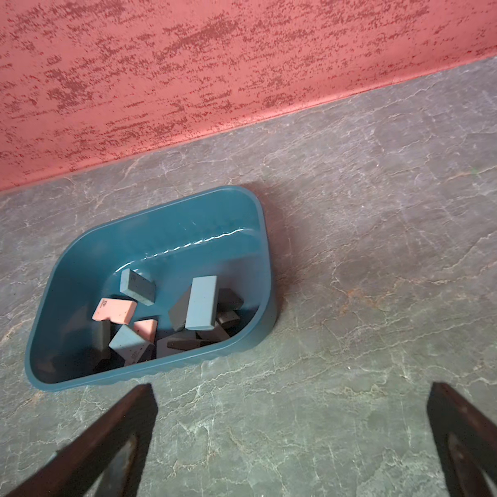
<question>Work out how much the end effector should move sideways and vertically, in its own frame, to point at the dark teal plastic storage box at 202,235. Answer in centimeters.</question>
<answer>left 11.3 and down 6.0</answer>
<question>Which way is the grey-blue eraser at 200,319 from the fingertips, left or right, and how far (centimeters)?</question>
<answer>left 8.1</answer>
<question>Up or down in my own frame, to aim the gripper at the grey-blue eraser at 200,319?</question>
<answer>down</answer>
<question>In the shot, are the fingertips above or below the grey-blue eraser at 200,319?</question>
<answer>below</answer>
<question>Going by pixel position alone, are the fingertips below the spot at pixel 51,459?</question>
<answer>no</answer>
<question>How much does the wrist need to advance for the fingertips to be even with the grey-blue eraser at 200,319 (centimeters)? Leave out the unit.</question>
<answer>12.9</answer>
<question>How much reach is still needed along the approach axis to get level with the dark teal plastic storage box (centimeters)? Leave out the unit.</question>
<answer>25.5</answer>
